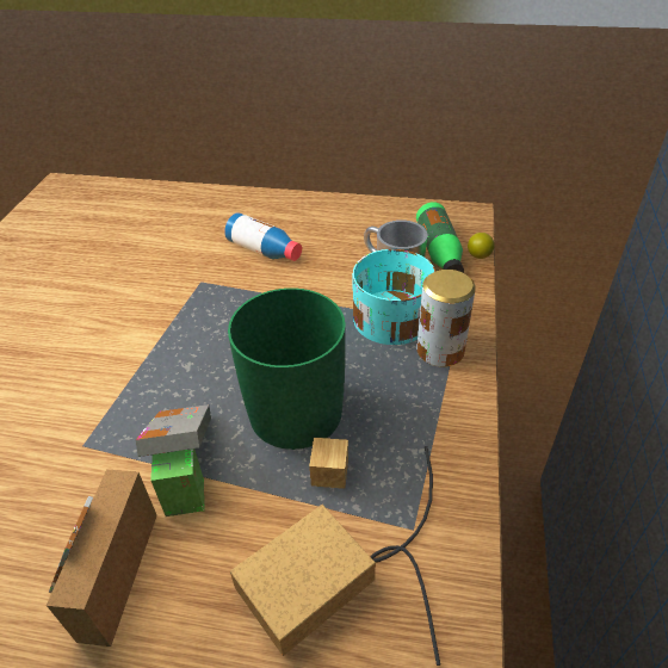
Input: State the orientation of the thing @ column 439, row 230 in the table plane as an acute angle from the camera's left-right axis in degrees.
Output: 84 deg
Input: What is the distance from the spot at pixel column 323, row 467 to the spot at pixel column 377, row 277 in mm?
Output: 349 mm
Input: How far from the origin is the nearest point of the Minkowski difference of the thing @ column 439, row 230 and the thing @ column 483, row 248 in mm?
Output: 15 mm
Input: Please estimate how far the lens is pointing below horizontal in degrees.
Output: 43 deg
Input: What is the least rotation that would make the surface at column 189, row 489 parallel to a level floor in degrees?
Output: 90 deg
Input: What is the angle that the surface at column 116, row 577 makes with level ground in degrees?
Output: 90 deg
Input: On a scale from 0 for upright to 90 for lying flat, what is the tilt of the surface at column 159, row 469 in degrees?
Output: 90 deg
